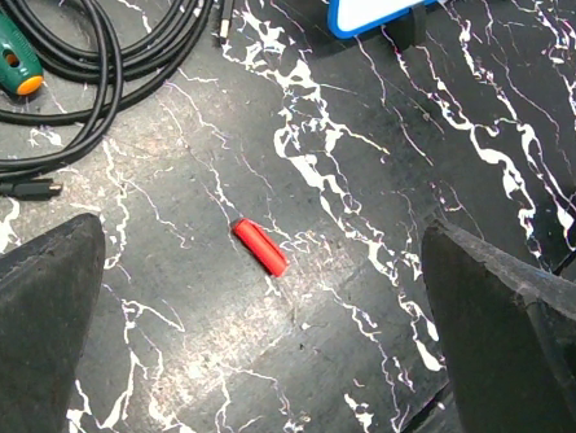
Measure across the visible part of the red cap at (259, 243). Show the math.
True span ≈ 4.4 cm
Edge pixels: (238, 220), (284, 271)
Span in pixels = √((284 − 238)² + (271 − 220)²) = 69 px
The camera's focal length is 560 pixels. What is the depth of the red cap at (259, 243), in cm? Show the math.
Depth = focal length × true span ÷ span in pixels = 560 × 4.4 ÷ 69 = 35.7 cm
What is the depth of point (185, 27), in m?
0.382
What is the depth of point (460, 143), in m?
0.444
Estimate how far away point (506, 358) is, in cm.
9.7
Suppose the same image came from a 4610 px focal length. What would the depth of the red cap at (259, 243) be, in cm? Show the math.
Depth = focal length × true span ÷ span in pixels = 4610 × 4.4 ÷ 69 = 294.0 cm
